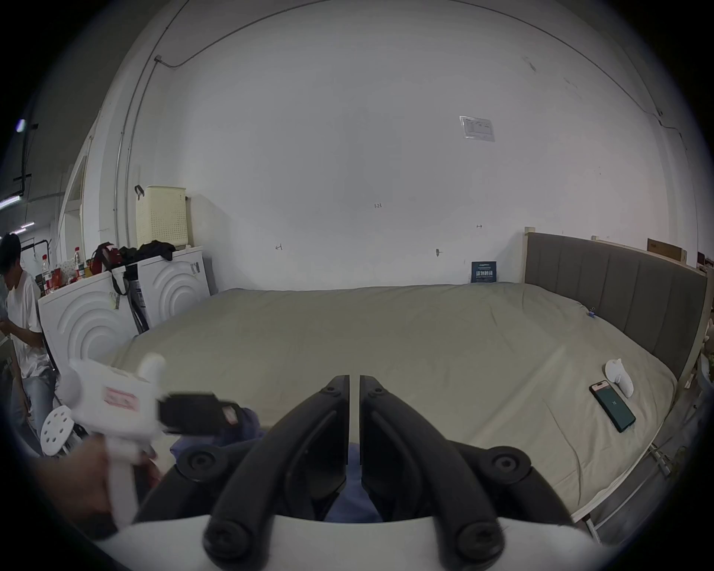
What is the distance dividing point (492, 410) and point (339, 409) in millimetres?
402

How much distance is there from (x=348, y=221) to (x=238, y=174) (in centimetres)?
86.4

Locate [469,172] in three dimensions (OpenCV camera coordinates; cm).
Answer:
(66.1, -67.2, 101.9)

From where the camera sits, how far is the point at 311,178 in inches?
44.97

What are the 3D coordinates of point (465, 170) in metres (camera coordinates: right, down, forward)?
(0.634, -0.678, 1.019)

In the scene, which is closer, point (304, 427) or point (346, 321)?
point (304, 427)

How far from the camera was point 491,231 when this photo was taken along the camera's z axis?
3.573ft

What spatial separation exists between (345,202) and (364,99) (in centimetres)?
69.3

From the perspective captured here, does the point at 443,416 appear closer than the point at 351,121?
Yes

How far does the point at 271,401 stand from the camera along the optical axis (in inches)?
15.26

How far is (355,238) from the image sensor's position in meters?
1.21

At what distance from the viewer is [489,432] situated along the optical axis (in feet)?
0.87

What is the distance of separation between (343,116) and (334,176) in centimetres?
40.8

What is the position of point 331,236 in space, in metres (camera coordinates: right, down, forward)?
(-0.151, -0.292, 1.219)

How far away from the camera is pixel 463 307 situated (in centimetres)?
78.4

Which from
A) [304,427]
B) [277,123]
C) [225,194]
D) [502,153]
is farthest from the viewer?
[225,194]

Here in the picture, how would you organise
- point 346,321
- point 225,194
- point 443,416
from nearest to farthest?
point 443,416
point 346,321
point 225,194

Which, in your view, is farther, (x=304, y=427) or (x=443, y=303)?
(x=443, y=303)

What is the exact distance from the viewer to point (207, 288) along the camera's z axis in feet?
4.21

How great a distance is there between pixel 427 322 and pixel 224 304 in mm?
1022

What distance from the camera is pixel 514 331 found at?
1.784ft

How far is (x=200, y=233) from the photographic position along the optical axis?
1.33 meters

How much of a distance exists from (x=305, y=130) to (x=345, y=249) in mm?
809
